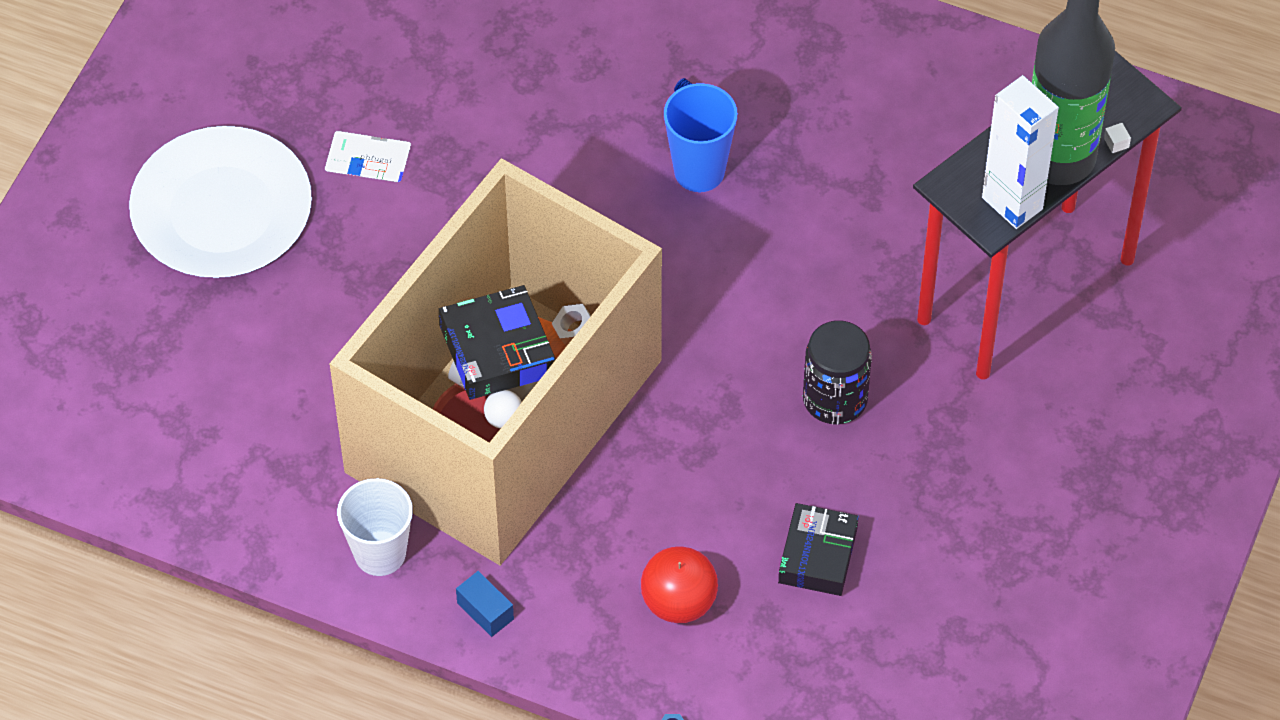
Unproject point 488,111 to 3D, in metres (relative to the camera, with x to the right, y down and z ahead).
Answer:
(-0.169, -0.277, 4.300)

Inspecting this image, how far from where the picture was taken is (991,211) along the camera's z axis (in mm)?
3899

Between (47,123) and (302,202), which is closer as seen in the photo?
(302,202)

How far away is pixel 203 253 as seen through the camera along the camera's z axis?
4.195 meters

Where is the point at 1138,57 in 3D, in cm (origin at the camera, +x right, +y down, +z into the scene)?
(65.6, -39.8, 508.4)

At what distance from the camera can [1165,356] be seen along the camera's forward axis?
4.131 metres

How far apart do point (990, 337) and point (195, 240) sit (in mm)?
873

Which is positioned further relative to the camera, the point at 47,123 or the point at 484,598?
the point at 47,123

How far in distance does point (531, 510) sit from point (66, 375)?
1.750 feet

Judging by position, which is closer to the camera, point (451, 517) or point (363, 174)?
point (451, 517)

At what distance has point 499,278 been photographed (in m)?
4.132

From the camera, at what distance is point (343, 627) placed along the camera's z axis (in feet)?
13.005

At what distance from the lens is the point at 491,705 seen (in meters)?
4.593

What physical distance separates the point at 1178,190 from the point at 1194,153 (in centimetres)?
5.4

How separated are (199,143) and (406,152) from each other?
0.748 ft

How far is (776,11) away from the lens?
437.0 cm

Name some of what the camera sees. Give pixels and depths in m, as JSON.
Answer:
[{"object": "box", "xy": [818, 549], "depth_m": 3.975}, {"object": "block", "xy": [484, 604], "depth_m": 3.940}]

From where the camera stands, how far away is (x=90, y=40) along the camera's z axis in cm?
510.3
